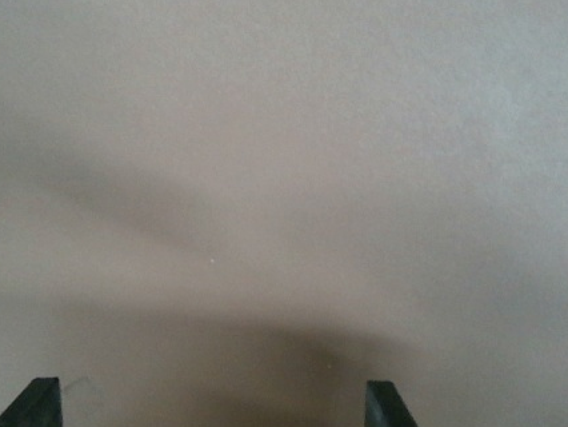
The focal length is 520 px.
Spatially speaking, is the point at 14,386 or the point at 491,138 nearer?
the point at 491,138

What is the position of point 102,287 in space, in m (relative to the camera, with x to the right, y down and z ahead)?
(-0.106, 0.043, 0.292)

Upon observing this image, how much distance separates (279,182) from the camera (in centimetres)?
28.1

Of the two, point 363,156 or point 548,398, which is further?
point 548,398

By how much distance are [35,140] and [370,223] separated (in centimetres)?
18.7

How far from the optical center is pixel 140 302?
0.973ft

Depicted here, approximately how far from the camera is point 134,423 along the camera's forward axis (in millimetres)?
321

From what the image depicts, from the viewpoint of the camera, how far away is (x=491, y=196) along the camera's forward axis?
0.29m

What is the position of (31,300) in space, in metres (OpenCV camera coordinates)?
(-0.148, 0.051, 0.292)

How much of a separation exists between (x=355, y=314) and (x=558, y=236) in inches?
4.77

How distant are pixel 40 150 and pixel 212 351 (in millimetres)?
152

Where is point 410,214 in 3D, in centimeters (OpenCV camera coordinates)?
(6.9, 0.0, 29.1)

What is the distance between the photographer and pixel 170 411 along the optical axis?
0.32 metres

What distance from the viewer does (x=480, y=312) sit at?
1.024ft

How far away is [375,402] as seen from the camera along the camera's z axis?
0.14 m

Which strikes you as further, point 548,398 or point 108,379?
point 548,398

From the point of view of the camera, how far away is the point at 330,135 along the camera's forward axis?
275 millimetres

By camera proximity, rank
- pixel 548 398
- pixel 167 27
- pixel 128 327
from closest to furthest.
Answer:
1. pixel 167 27
2. pixel 128 327
3. pixel 548 398

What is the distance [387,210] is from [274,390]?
0.430 ft

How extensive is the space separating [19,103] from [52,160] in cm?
3.4

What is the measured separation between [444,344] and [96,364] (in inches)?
8.31

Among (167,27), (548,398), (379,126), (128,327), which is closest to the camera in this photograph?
(167,27)

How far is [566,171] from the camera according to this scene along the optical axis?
290mm
